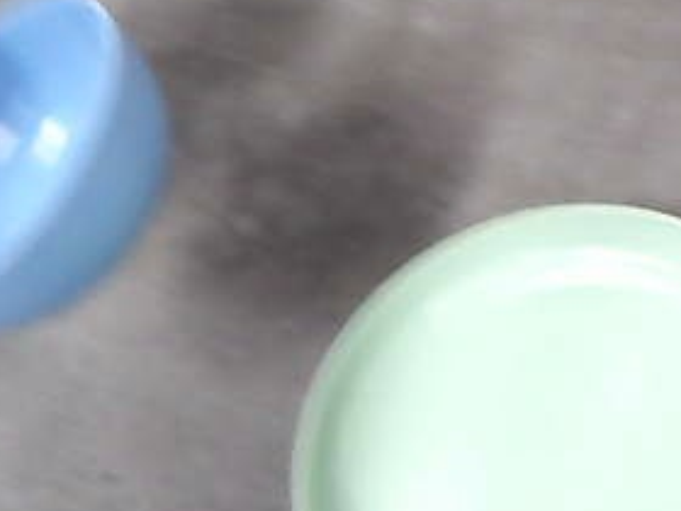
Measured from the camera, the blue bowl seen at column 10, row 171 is 464 mm away.
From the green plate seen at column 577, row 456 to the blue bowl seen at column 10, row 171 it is 256 mm.
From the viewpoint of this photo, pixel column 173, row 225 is 557 mm away.
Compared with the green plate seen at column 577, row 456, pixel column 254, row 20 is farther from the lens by 213 mm.
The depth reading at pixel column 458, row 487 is 414 mm.
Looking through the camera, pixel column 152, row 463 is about 486 mm away.
